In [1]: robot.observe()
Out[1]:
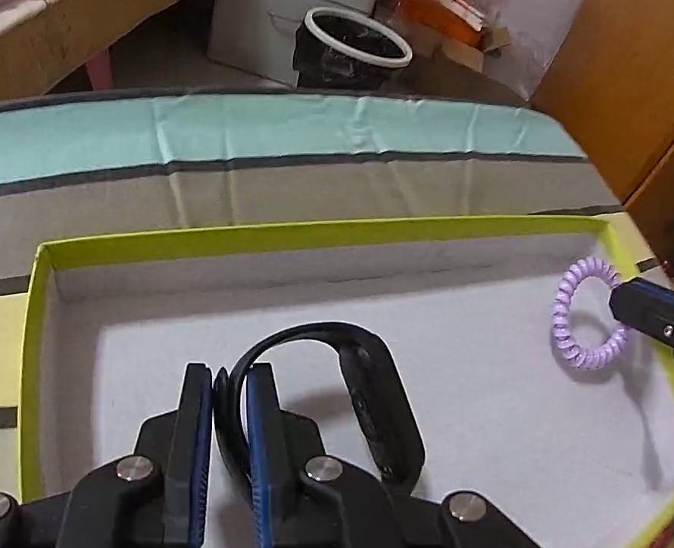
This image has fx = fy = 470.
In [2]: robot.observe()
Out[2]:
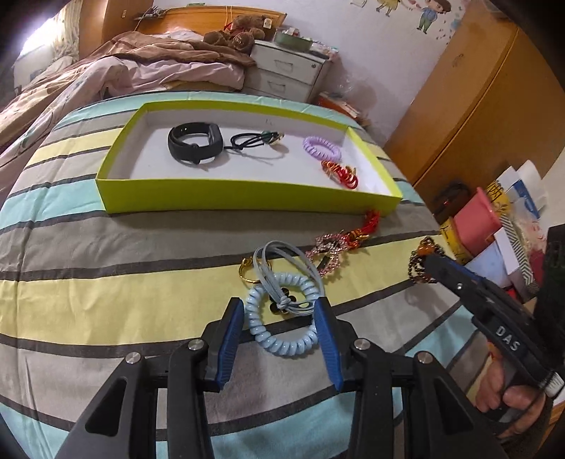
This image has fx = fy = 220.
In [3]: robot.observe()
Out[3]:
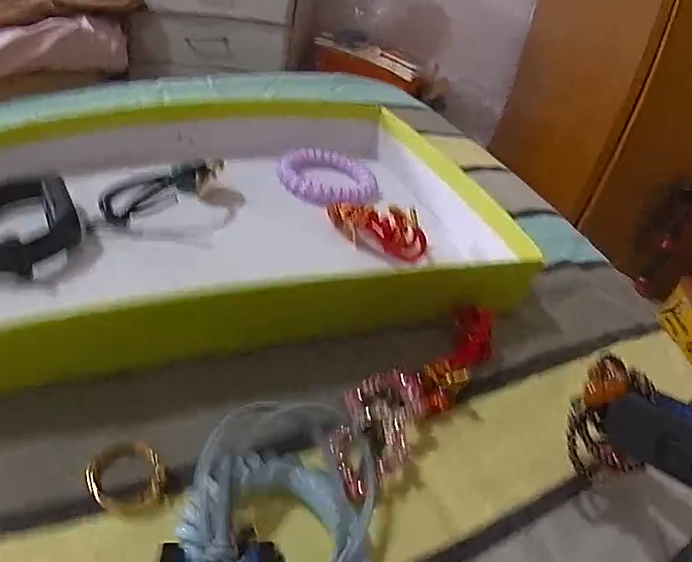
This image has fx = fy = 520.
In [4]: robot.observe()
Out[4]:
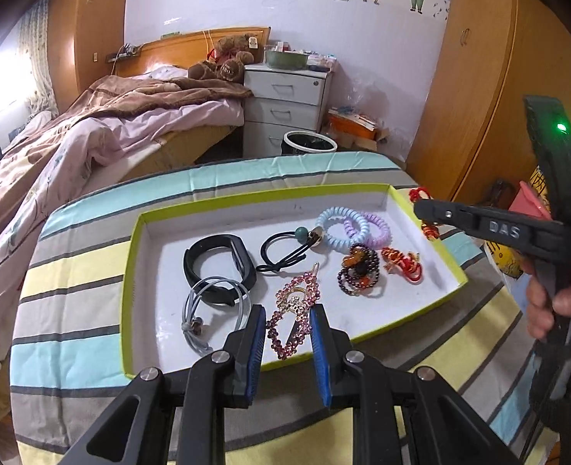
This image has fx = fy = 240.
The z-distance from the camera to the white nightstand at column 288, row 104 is one hundred four centimetres.
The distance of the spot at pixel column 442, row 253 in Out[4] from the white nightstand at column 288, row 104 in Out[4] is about one hundred seven centimetres.
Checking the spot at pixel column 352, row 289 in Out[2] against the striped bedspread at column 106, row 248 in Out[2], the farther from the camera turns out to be the spot at pixel column 352, row 289 in Out[2].
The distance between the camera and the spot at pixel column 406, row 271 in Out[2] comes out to nineteen centimetres.
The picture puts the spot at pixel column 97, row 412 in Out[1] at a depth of thirteen centimetres.
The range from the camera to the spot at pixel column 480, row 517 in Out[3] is fifteen centimetres.
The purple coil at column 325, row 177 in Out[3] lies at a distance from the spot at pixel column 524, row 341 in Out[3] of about fourteen centimetres.
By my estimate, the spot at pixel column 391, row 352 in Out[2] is fourteen centimetres from the camera.
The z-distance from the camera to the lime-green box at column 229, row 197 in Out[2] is fifteen centimetres.
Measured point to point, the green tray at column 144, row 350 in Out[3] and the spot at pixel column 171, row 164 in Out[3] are fifteen centimetres apart.
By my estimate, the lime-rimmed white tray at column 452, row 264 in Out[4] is nineteen centimetres from the camera.
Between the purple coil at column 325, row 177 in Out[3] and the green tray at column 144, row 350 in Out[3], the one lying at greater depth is the purple coil.
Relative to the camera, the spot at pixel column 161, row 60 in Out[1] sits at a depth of one hundred ten centimetres.
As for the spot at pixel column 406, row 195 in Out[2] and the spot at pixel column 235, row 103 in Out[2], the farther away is the spot at pixel column 406, row 195 in Out[2].
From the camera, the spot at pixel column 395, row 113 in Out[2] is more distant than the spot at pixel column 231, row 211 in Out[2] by one hundred three centimetres.
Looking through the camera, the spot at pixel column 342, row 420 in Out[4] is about twelve centimetres away.
